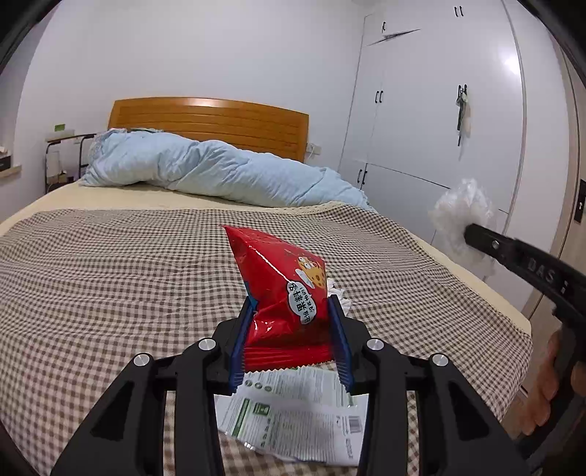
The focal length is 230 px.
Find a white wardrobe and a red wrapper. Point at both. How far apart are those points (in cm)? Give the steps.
White wardrobe: at (397, 136), depth ≈ 141.9 cm
Red wrapper: at (284, 276), depth ≈ 11.0 cm
Offset in the image plane ≈ 117.8 cm
Depth offset = 141.9 − 11.0 = 130.9 cm
Total distance = √(offset in the image plane² + depth offset²) = √(117.8² + 130.9²) = 176.1 cm
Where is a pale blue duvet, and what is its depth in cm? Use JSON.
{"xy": [163, 159], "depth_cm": 82.3}
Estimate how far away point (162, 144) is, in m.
0.85
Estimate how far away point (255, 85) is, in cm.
158.6
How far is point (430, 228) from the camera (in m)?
1.22
